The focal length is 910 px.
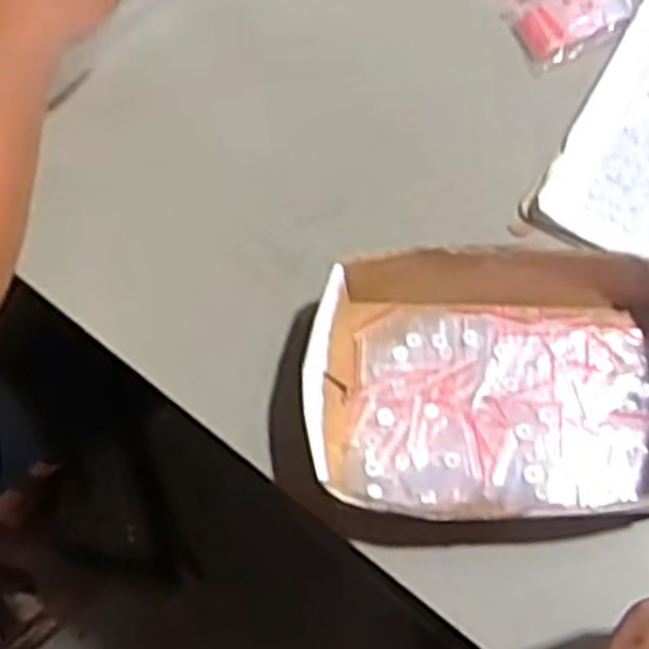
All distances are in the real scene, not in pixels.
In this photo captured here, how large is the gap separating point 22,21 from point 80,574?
3.235ft

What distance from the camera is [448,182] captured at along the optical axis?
701 millimetres

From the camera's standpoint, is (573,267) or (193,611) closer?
(573,267)

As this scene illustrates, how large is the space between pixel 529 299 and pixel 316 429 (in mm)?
181

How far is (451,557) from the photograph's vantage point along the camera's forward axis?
0.591m

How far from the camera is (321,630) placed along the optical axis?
4.446 ft

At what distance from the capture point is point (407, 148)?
0.717m

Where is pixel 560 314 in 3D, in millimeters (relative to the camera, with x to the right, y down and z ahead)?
(168, -7, 630)

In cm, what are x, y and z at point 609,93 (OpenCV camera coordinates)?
(22.5, -18.2, 69.9)

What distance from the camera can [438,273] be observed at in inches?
24.47

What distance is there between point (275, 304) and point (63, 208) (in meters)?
0.163

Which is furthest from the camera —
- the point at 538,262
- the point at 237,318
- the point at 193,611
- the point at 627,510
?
the point at 193,611

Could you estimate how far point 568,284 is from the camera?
0.614 m

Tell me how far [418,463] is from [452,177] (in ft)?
0.764

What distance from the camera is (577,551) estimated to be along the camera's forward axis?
578 millimetres

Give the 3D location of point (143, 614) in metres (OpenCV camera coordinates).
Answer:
(-0.265, 0.434, 1.404)

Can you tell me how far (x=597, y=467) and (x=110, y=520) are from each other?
99.7 centimetres

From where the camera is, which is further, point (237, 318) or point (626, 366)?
point (237, 318)

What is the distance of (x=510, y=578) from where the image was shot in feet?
1.898

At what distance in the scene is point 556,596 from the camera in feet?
1.866

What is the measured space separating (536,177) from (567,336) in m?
0.133

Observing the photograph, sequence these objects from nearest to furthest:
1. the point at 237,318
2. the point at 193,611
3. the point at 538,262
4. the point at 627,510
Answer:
1. the point at 627,510
2. the point at 538,262
3. the point at 237,318
4. the point at 193,611

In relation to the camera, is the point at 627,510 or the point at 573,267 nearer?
the point at 627,510
